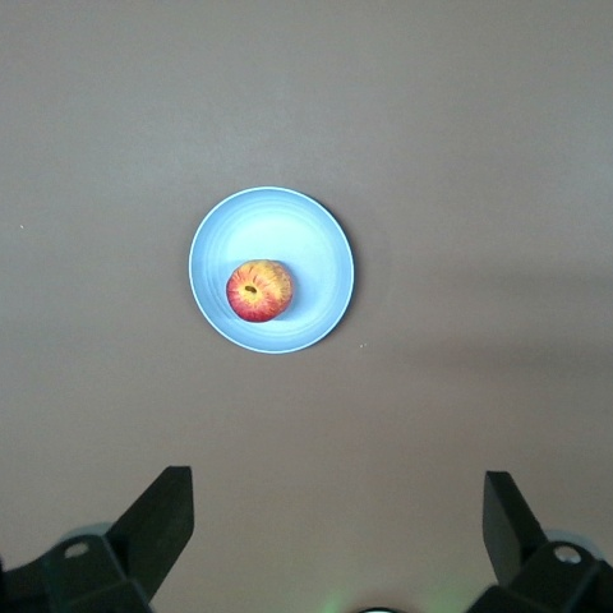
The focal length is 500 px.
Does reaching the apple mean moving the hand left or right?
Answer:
Left.
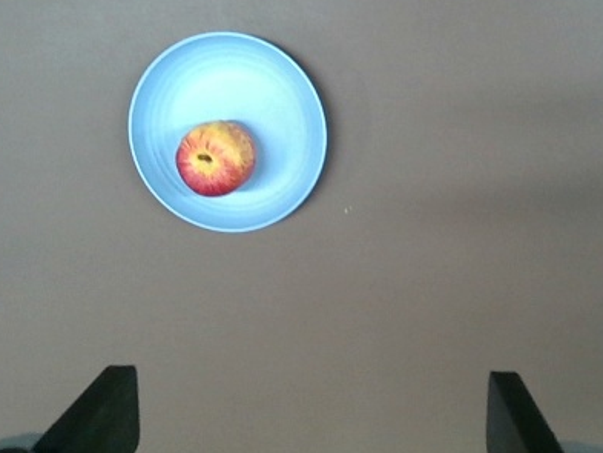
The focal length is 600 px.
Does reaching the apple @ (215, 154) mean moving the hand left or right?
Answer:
Left.
